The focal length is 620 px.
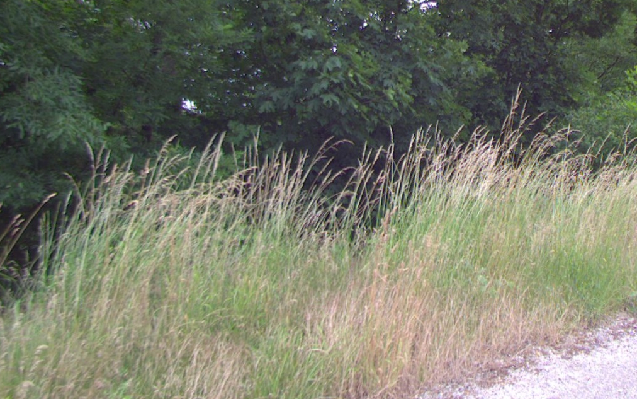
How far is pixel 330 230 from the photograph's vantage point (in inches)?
452

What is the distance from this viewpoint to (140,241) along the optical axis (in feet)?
30.1

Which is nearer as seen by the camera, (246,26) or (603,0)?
(246,26)

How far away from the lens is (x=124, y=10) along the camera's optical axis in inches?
345

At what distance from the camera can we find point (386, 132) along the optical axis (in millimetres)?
9827

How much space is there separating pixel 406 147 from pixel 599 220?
13.8 ft

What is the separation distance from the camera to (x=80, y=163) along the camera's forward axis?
8387mm

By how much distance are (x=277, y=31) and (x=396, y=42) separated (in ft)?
6.97

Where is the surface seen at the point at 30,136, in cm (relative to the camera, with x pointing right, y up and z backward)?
(-313, 70, -731)

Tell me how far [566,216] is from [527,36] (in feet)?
20.3

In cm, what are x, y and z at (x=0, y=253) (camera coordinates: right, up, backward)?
(-388, -60, -844)

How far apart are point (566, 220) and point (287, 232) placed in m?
6.64

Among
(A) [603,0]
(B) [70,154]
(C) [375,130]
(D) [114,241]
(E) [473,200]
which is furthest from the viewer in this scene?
(A) [603,0]

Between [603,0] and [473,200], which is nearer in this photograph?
[473,200]

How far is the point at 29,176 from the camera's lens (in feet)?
23.0

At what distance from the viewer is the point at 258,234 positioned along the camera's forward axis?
1130 centimetres

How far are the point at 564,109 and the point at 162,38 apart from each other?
25.0ft

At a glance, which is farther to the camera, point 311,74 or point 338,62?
point 311,74

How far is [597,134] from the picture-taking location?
8.85 metres

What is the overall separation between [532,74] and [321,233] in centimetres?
511

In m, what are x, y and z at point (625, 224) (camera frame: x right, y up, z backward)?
(3.10, -0.25, -6.02)

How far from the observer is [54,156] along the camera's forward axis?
7.49 metres

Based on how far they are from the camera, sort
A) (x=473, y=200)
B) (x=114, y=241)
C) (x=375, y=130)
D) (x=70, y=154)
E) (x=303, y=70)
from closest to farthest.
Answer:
(x=473, y=200)
(x=70, y=154)
(x=303, y=70)
(x=114, y=241)
(x=375, y=130)
